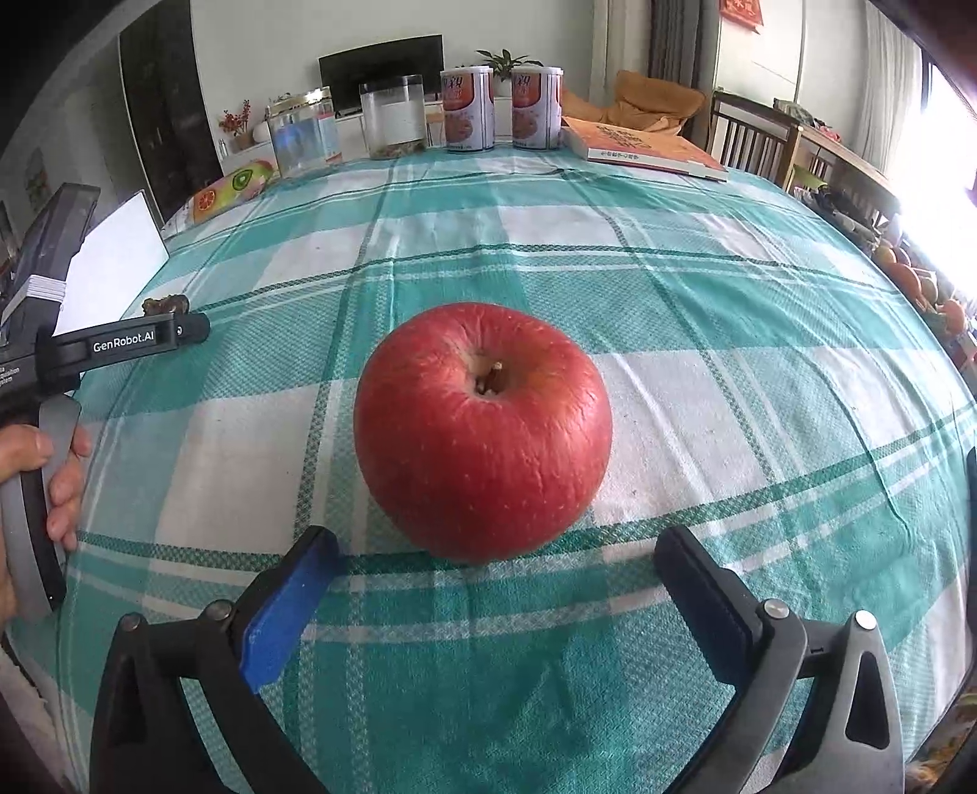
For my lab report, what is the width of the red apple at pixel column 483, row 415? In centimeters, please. 5.8
